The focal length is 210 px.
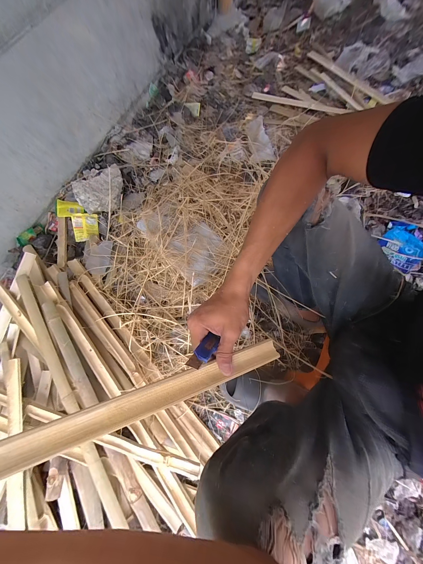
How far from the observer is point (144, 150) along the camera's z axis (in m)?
0.99

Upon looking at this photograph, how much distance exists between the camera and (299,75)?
3.464ft

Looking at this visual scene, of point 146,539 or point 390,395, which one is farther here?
point 390,395

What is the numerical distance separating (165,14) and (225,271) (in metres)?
1.23

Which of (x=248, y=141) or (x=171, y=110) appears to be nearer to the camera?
(x=248, y=141)

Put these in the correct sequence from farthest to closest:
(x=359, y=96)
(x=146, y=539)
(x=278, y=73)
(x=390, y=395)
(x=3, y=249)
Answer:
(x=278, y=73)
(x=359, y=96)
(x=3, y=249)
(x=390, y=395)
(x=146, y=539)

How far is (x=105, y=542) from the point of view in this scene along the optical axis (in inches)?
7.31

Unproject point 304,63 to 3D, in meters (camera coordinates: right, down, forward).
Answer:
(0.481, -1.127, 1.084)

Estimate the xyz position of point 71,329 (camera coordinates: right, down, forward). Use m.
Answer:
(-0.445, 0.152, 0.667)

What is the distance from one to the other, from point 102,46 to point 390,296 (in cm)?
131.6

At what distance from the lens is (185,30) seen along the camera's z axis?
1095 millimetres

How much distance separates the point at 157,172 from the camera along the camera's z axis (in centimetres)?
97.3

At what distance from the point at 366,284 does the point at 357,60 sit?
52.28 inches

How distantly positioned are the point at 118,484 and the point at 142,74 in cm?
163.3

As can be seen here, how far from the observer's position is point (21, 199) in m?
0.82

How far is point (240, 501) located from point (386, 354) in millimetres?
328

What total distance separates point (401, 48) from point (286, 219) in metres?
1.52

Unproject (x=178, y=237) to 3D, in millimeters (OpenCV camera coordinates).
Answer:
(-119, -160, 764)

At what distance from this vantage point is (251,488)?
244 millimetres

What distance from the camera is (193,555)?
187 millimetres

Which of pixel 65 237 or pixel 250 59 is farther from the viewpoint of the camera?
pixel 250 59

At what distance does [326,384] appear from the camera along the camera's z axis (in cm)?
44.6

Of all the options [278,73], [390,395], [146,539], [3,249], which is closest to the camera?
[146,539]
